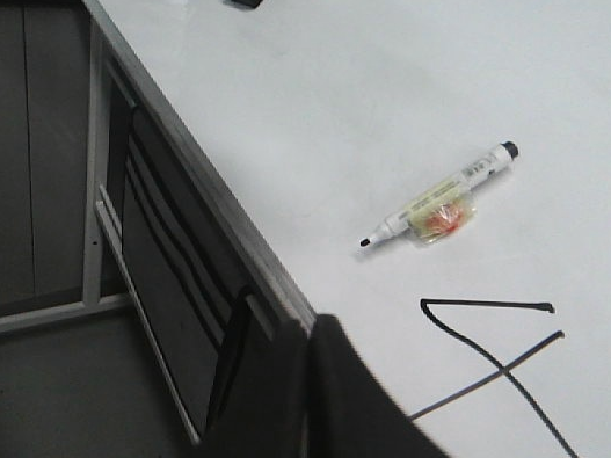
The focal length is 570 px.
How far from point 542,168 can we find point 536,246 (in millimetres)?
61

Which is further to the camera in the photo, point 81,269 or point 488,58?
point 81,269

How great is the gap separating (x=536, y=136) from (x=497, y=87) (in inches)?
2.30

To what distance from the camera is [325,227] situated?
0.463m

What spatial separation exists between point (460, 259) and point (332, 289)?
9.9 cm

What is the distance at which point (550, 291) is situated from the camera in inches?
14.34

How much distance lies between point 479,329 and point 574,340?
56 millimetres

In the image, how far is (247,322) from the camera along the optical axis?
629 mm

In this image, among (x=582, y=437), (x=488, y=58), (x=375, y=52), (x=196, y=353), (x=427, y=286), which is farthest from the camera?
(x=196, y=353)

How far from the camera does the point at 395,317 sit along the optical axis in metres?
0.402

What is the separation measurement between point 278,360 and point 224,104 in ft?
1.718

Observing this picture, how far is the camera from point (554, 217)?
38.5cm

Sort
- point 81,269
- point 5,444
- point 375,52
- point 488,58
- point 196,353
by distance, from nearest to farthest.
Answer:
point 488,58 < point 375,52 < point 196,353 < point 5,444 < point 81,269

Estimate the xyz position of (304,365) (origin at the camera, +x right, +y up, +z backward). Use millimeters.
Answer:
(0, -22, -92)

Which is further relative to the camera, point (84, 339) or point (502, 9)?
point (84, 339)

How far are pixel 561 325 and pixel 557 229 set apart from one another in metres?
0.067

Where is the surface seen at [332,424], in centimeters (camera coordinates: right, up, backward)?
(0.4, -2.6, -7.7)

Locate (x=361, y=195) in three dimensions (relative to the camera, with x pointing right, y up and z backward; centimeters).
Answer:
(4.6, 2.8, -46.3)

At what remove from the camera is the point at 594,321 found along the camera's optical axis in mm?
345

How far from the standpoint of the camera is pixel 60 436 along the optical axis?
1228mm

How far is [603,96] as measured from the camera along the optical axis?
0.408m

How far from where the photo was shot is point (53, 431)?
48.57 inches
